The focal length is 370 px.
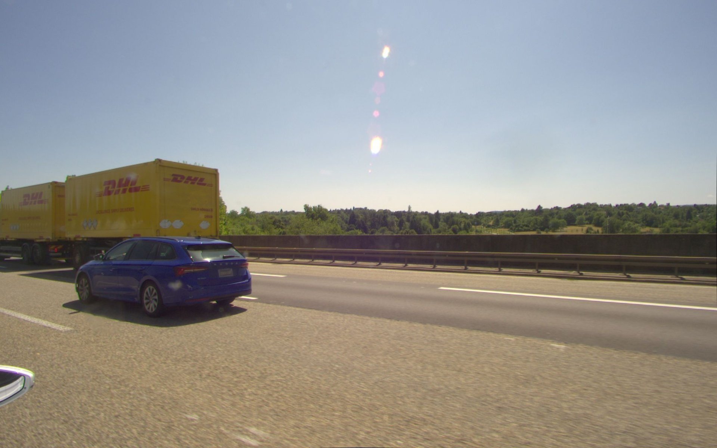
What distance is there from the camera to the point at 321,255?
2000cm

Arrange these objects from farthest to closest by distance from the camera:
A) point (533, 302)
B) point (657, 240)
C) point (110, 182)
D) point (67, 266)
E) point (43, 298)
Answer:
point (67, 266)
point (110, 182)
point (657, 240)
point (43, 298)
point (533, 302)

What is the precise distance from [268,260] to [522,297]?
14.4 metres

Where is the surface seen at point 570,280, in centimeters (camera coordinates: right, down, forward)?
(704, 160, 1223)

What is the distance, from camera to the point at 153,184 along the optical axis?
1284 cm

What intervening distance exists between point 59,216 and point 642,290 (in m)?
23.4

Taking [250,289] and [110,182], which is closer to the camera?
[250,289]

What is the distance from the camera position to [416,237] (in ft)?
56.0

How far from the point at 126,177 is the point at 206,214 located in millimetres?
3196

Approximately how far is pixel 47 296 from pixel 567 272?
51.8 feet

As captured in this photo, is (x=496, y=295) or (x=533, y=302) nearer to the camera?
(x=533, y=302)

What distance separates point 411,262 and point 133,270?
40.2ft

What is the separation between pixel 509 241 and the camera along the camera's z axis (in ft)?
49.0

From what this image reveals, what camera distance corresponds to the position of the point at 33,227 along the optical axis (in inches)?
742

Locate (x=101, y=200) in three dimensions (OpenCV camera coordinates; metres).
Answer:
(-10.50, -1.19, 14.92)

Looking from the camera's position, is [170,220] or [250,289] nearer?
[250,289]

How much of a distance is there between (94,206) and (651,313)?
18699 mm

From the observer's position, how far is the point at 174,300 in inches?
251

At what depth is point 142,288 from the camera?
271 inches

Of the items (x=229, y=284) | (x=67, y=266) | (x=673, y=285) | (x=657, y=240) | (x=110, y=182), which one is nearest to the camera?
(x=229, y=284)

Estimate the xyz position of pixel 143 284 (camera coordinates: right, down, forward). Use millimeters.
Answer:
(-4047, 967, 6870)

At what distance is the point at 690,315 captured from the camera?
6.96 metres

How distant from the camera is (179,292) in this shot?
6332mm
